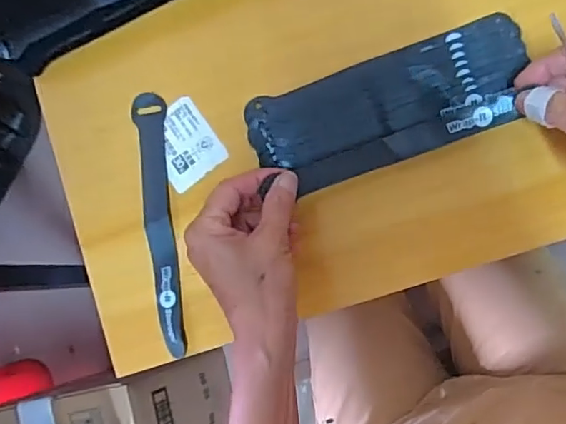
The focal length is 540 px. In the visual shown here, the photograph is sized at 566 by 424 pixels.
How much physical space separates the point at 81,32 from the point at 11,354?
81.8 cm

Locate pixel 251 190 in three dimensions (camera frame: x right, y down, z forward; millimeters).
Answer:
(-17, -13, 368)

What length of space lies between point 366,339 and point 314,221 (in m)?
0.12

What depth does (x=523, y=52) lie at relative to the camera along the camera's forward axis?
0.36 metres

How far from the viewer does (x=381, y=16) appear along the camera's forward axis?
0.42 metres

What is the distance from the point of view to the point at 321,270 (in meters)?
0.43

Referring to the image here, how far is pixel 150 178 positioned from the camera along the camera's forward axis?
1.417 ft

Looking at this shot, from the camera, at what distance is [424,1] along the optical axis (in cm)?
41.5

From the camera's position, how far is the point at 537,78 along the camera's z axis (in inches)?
12.95

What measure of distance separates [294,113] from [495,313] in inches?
9.38

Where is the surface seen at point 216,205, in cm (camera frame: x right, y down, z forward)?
(-3.8, -0.2, 35.0)

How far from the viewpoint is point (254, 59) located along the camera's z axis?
0.43 meters

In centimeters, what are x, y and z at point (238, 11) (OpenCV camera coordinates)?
(-2.9, -15.1, 43.5)

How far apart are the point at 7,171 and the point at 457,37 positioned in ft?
3.21

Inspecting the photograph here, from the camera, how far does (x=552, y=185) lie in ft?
1.16

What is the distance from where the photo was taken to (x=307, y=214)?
41.9 cm

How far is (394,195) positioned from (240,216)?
117 millimetres
